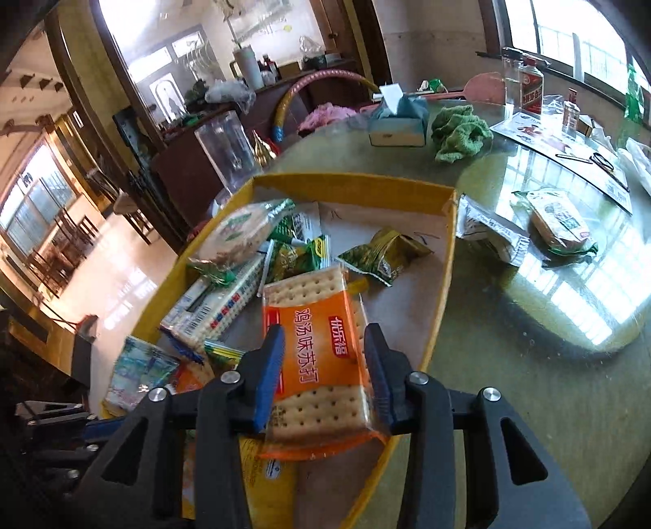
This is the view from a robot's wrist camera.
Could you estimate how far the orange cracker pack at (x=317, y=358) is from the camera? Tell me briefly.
12.9 centimetres from the camera.
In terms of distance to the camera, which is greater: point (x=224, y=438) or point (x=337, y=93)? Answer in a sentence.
Point (x=337, y=93) lies farther out.
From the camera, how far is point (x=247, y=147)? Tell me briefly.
38.5 centimetres or so.
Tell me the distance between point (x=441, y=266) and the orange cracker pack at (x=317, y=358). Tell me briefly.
About 12.3 centimetres apart.
